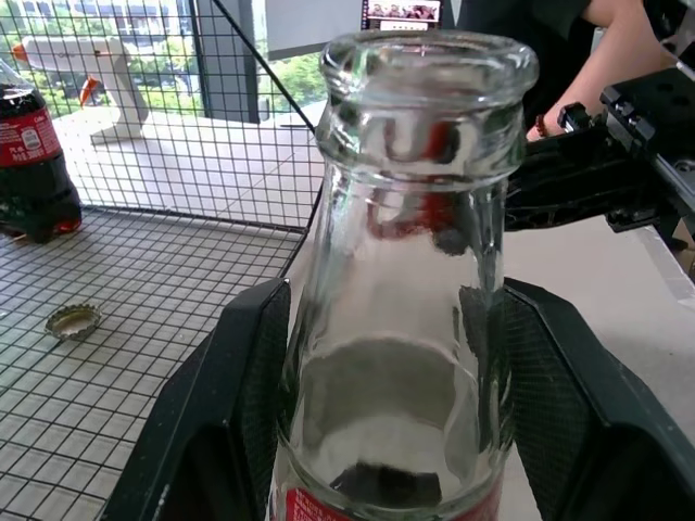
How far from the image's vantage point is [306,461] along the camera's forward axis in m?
0.077

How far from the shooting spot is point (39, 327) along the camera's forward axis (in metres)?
0.258

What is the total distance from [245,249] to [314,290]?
27.1 cm

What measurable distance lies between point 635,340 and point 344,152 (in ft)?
0.877

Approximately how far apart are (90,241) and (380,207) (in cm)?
34.6

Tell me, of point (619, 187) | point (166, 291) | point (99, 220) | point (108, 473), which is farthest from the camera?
point (99, 220)

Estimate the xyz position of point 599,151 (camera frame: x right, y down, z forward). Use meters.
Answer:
(0.093, -0.042, 0.156)

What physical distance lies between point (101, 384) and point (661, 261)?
0.402 m

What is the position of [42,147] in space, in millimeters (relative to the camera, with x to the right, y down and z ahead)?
(-218, -85, 305)

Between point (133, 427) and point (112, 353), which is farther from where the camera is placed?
point (112, 353)

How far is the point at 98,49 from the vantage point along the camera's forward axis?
1.601ft

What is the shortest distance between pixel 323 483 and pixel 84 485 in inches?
6.18

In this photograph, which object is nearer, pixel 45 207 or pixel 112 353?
pixel 112 353

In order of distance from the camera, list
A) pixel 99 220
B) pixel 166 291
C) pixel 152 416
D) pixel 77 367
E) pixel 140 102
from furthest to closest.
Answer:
pixel 140 102 > pixel 99 220 > pixel 166 291 > pixel 77 367 > pixel 152 416

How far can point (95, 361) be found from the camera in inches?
9.31

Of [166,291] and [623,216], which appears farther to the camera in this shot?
[166,291]

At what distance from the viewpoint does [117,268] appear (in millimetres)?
313

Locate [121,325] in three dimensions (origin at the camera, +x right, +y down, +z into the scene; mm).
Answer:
(-139, 37, 262)

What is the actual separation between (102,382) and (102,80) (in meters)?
0.435

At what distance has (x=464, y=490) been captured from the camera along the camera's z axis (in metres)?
0.075

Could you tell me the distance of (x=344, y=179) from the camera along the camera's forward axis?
0.073 metres

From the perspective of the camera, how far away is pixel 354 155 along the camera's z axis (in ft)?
0.229

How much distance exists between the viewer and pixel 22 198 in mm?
310
